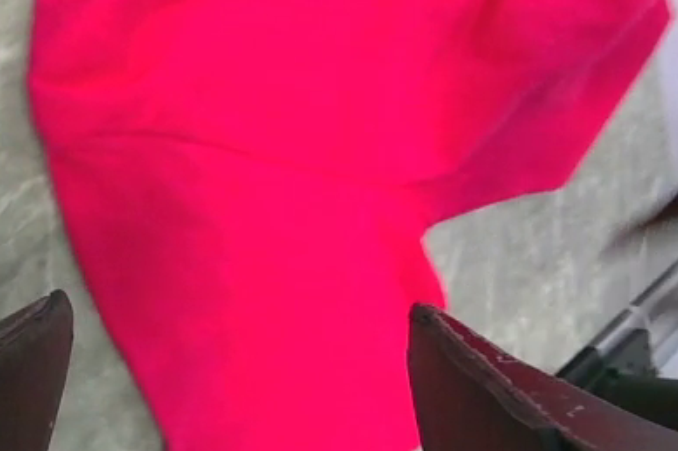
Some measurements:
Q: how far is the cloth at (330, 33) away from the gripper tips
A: Approximately 0.203 meters.
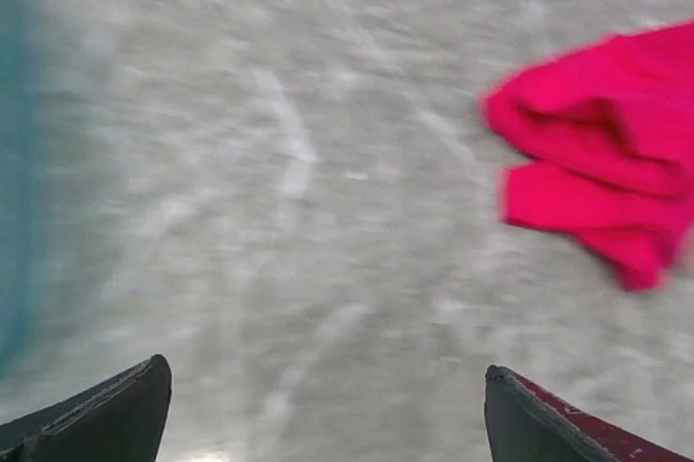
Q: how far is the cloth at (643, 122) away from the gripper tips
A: Approximately 0.374 meters.
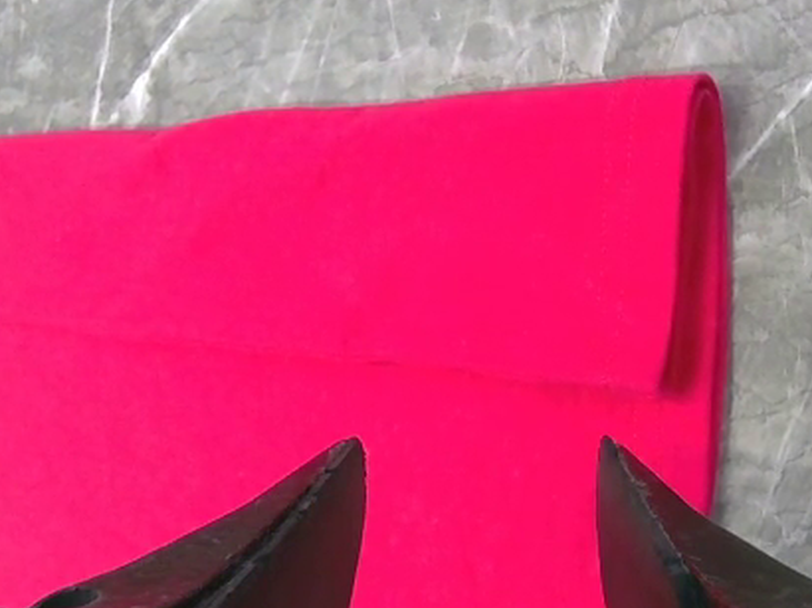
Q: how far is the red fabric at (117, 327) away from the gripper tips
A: Approximately 0.228 meters.
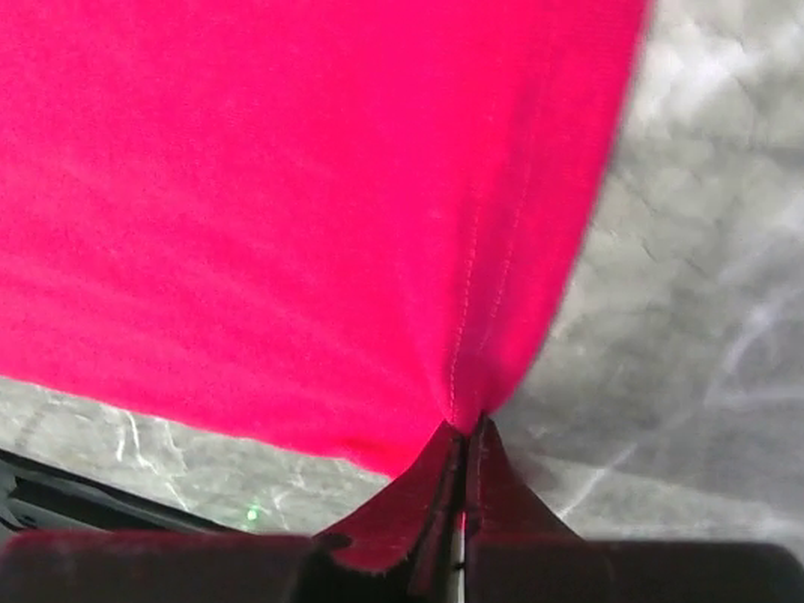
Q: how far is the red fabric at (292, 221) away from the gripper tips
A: Approximately 0.065 meters.
